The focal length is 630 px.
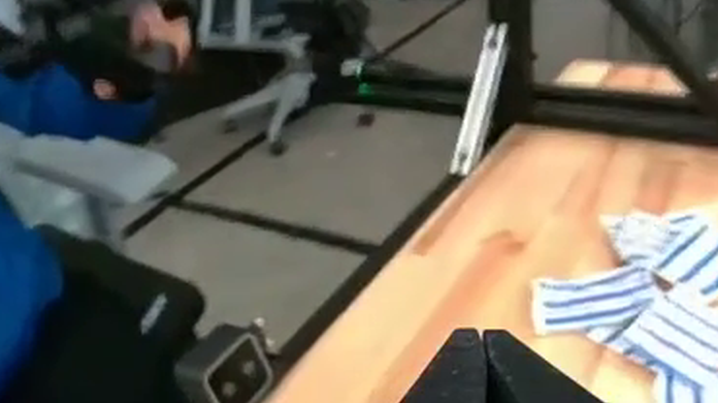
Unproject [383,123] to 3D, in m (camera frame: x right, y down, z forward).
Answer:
(0.116, -0.340, 2.807)

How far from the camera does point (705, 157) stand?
55.5 centimetres

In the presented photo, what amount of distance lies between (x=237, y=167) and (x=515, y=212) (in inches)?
88.02

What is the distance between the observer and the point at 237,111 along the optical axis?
10.007 feet

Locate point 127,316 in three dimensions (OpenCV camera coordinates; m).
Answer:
(-0.321, 0.163, 0.914)

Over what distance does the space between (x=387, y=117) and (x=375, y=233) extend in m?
0.918

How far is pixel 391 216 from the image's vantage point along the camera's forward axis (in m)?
2.157

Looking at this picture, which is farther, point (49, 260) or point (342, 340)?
point (49, 260)

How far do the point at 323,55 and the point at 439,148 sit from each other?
5.756 ft

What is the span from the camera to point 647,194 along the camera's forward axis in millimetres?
522

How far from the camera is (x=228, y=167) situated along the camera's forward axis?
2700 mm

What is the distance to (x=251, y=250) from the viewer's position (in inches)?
84.10

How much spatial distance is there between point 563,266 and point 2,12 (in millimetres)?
2185

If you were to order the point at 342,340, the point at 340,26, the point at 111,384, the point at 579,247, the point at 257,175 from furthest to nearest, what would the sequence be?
1. the point at 257,175
2. the point at 111,384
3. the point at 340,26
4. the point at 579,247
5. the point at 342,340

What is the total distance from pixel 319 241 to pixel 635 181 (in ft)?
5.320

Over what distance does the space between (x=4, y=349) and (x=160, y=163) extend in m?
0.306

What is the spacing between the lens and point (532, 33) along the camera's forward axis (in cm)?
63.5

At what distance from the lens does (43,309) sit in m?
0.813

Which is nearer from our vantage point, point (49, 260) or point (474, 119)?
point (474, 119)

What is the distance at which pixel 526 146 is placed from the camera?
63.7 centimetres

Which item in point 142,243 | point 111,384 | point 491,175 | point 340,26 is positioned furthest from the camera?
point 142,243

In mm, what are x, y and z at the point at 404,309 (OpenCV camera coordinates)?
(34, 79, 460)

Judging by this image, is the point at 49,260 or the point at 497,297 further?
the point at 49,260
